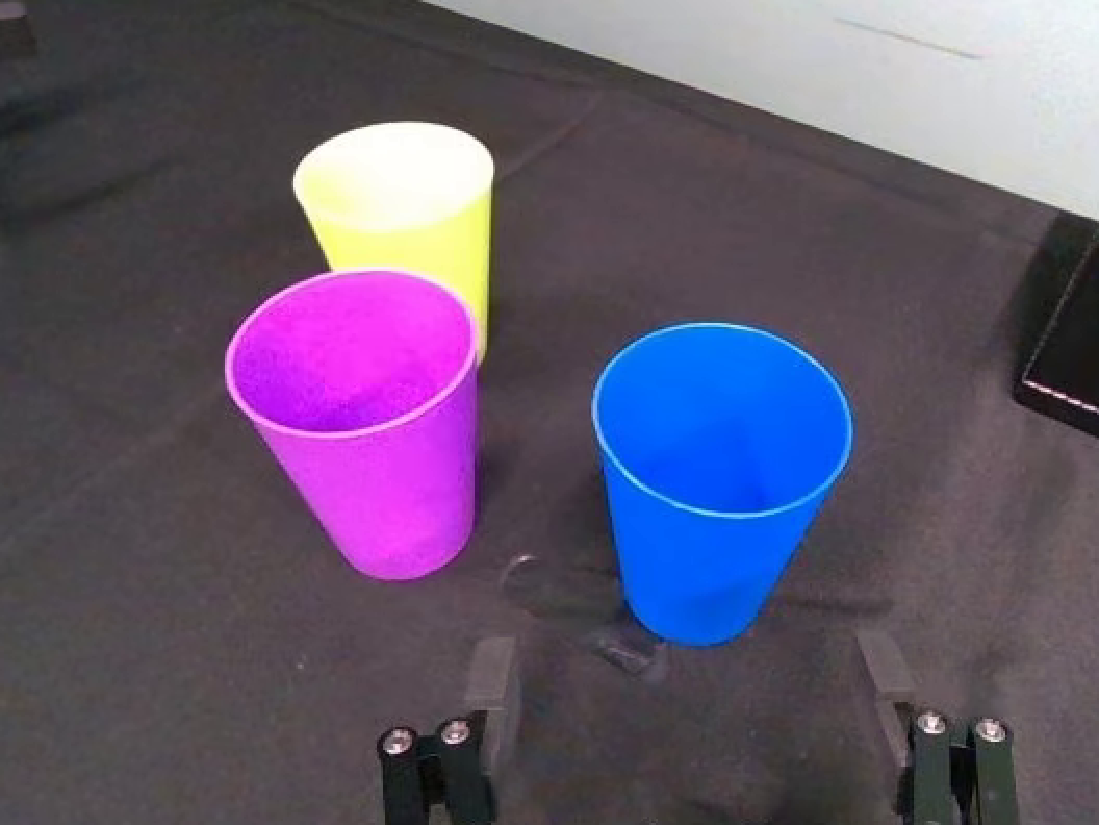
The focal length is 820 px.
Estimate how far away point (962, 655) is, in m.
0.247
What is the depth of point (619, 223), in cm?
39.3
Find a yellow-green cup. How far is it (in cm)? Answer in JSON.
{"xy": [396, 194], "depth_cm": 29.8}
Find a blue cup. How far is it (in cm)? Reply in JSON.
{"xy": [723, 423], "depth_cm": 24.4}
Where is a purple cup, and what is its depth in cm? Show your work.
Pixel: (354, 363)
Opposite edges: (347, 560), (353, 271)
Apparent size = sqrt((353 - 347)^2 + (560 - 271)^2) = 289 px
Physical size: about 8.7 cm
Depth = focal length * physical size / apparent size = 820 * 8.7 / 289 = 24.7 cm
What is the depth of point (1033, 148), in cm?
64.7
